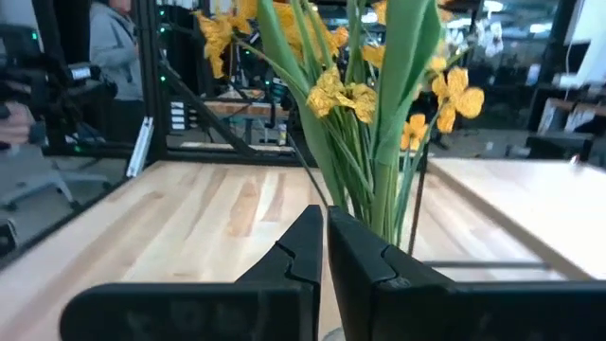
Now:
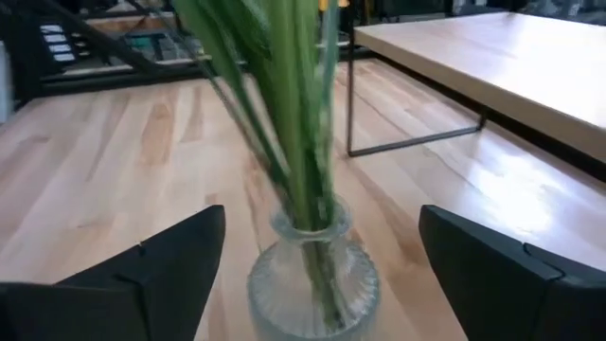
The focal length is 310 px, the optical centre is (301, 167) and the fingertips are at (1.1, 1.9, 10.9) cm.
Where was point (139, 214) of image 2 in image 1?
[221, 274]
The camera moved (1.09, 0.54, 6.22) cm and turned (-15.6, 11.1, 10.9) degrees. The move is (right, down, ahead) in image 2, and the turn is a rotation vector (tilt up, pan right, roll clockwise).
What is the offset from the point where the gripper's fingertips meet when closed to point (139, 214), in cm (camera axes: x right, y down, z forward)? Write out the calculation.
Match in image 1: (221, 274)
Lens distortion: small
Without the rotation = (221, 274) rotated by (15.6, -11.1, -10.9) degrees = (175, 208)
Disparity in x = 175 − 139 = 36 px
Pixels from centre = 175 − 301 = -126 px
Depth = (focal length × move right − pixels from centre × move ahead) / disparity = (310 × 1.09 − (-126) × 6.22) / 36 = (337.9 − (-783.72)) / 36 = 1121.62 / 36 = 31.2 cm
Right of the camera = (x − centre x) × depth / focal length = (139 − 301) × 31.2 / 310 = -16.3 cm
Down from the camera = (y − centre y) × depth / focal length = (214 − 167) × 31.2 / 310 = 4.7 cm
Offset = (right, down, depth) − fingertips = (-16.3, 4.7, 31.2) − (1.1, 1.9, 10.9) = (-17.4, 2.8, 20.3) cm
Between the fingers? no
